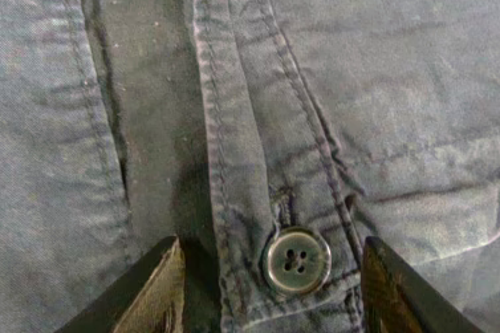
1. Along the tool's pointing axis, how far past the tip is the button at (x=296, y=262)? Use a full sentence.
The axial distance from the jaws to the button at (x=296, y=262) is 0.011 m.
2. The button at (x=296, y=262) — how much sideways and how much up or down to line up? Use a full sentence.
To aim the arm at the button at (x=296, y=262), jog it 0.006 m to the right and 0.013 m down.
